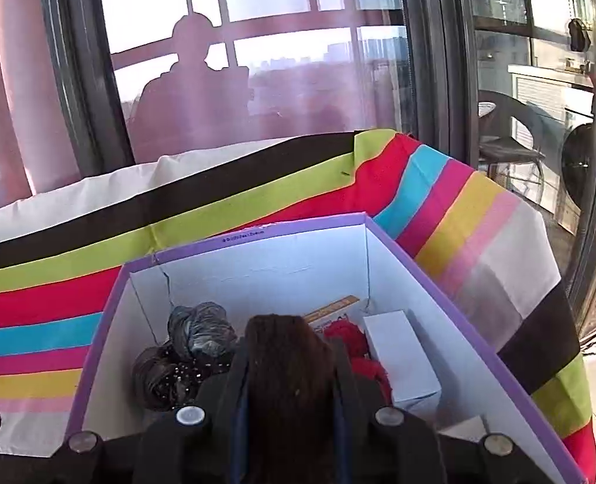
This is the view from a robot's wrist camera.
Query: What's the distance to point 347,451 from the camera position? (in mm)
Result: around 69 mm
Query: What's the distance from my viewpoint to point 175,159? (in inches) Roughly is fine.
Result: around 18 in
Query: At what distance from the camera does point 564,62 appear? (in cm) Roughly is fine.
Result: around 170 cm
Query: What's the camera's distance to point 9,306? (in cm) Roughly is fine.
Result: around 44 cm
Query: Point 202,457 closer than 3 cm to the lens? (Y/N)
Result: N
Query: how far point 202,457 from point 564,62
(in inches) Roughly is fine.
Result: around 108 in
